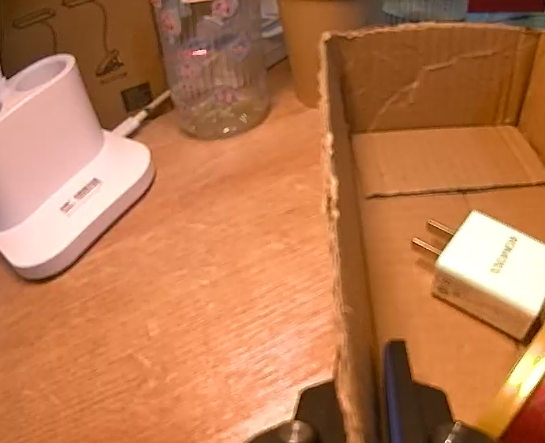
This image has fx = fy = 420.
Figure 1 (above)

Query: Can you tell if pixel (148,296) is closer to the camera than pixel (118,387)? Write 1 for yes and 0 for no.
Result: 0
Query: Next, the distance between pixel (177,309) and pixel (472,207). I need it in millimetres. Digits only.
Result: 143
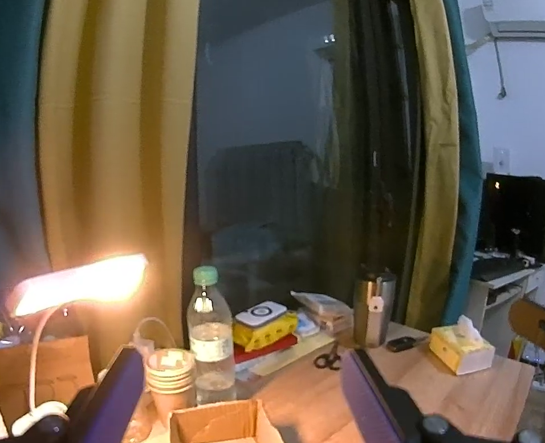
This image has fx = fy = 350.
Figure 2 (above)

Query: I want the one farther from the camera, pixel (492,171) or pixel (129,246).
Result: pixel (492,171)
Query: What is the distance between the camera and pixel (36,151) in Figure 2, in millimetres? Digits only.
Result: 406
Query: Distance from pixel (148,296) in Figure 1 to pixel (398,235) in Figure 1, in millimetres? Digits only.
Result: 114
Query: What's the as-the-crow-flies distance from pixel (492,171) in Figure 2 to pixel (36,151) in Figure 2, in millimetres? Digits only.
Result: 2214
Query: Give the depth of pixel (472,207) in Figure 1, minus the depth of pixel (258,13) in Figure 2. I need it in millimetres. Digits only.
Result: -681
